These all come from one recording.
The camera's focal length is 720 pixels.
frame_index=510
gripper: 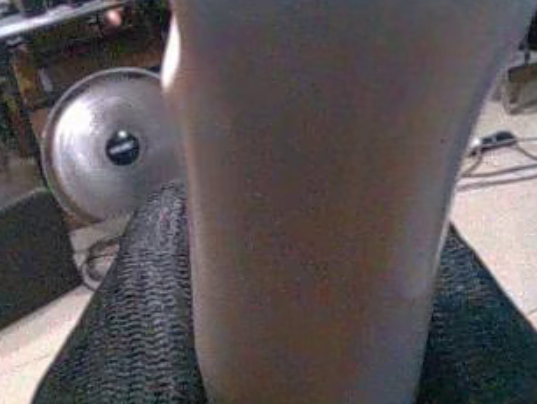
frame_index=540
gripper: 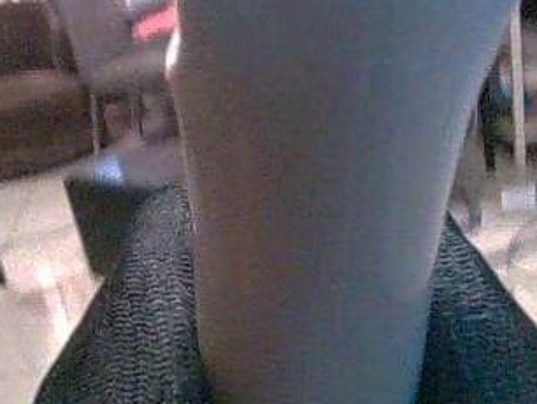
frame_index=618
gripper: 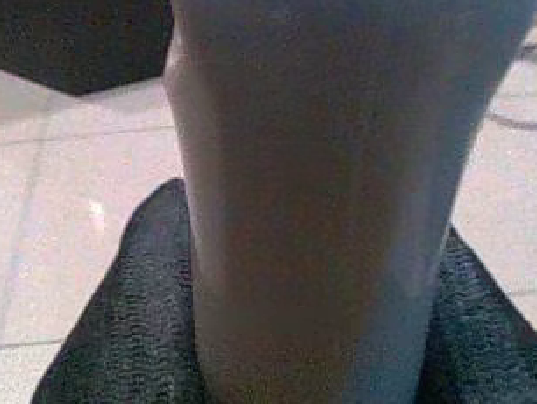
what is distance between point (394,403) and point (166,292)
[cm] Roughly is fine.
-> 2 centimetres.
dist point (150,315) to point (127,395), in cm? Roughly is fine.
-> 1 centimetre.
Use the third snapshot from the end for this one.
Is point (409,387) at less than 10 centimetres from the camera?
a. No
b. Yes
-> b
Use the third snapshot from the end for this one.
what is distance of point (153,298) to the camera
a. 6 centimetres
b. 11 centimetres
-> a
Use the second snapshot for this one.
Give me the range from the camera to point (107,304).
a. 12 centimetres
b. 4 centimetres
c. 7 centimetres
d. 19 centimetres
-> c
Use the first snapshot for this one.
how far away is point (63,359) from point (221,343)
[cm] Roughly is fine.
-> 2 centimetres.
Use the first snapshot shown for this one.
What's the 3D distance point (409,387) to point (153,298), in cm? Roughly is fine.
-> 2 centimetres.
